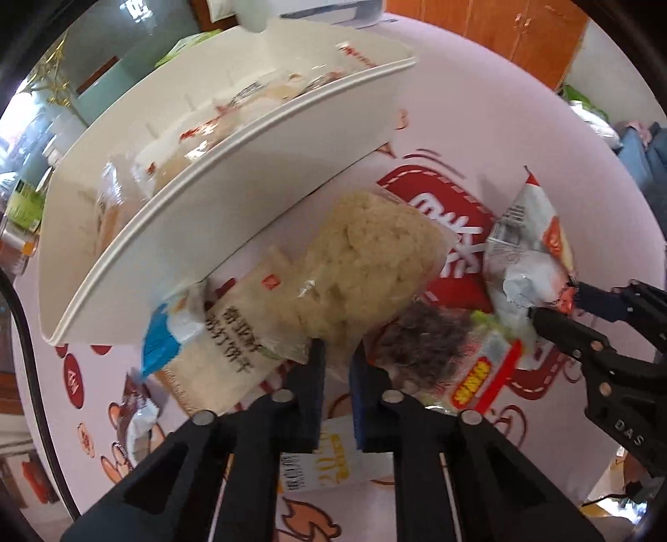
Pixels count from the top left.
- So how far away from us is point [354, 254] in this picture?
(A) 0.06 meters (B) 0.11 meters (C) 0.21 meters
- B
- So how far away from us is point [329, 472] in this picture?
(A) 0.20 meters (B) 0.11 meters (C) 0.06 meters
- B
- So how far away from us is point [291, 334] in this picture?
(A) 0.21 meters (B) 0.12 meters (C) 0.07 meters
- B
